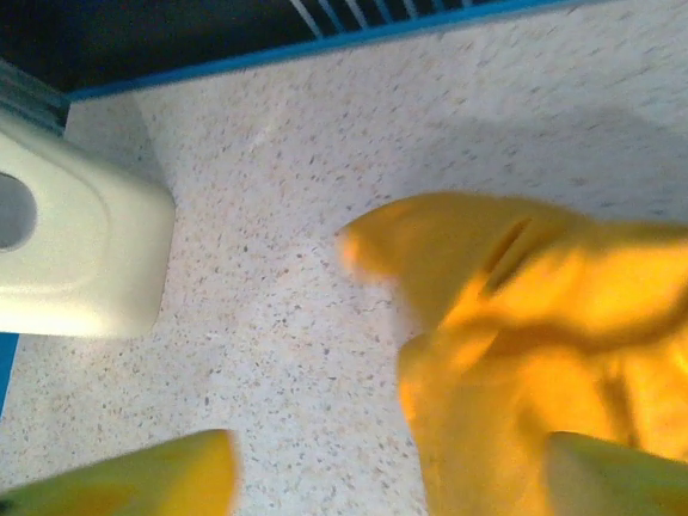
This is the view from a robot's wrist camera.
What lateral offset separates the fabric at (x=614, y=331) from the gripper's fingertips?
That's 10.1 centimeters right.
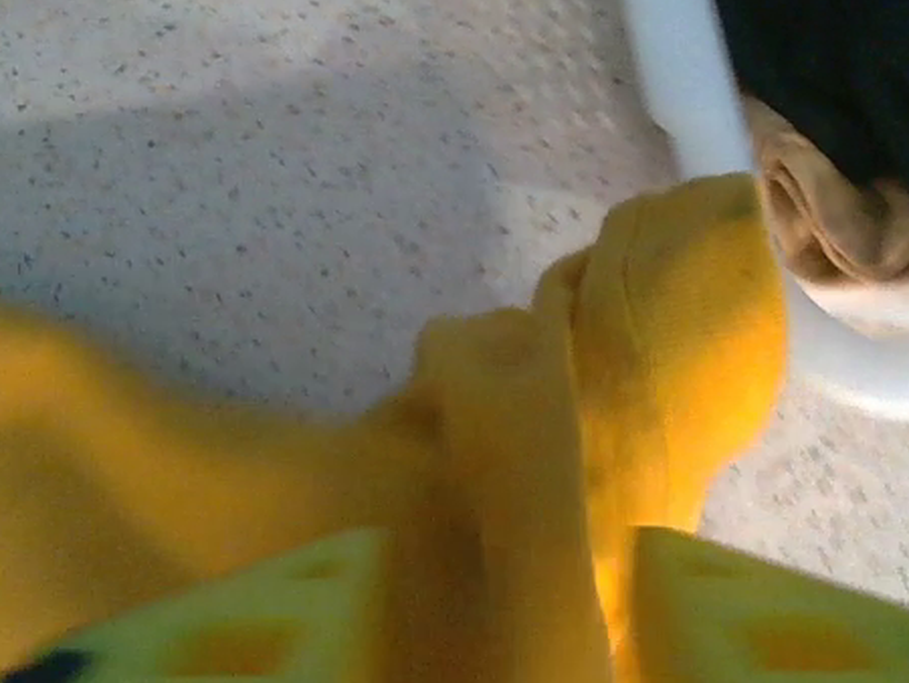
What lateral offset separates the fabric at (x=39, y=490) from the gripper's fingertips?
That's 12.1 centimeters left.
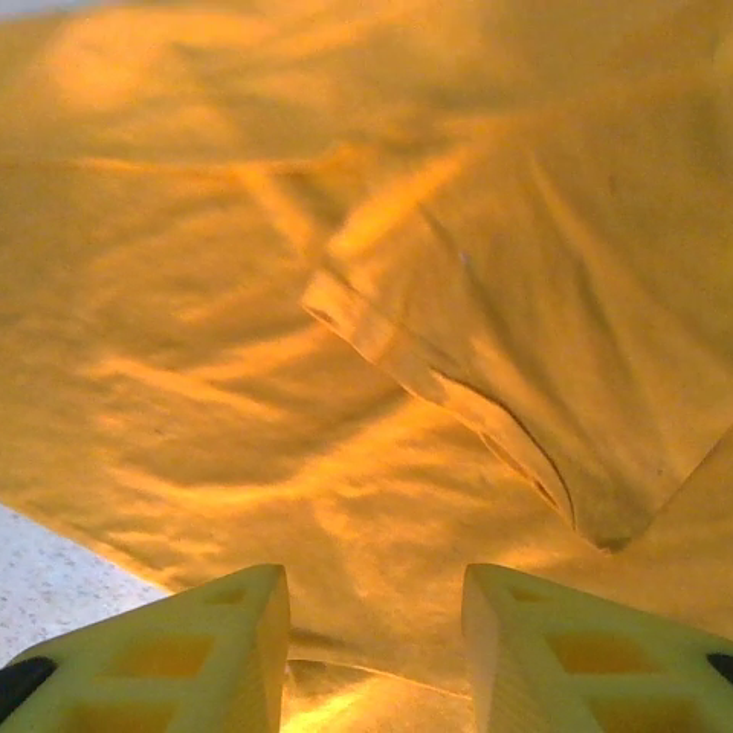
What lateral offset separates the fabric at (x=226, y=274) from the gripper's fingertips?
That's 7.3 centimeters left.
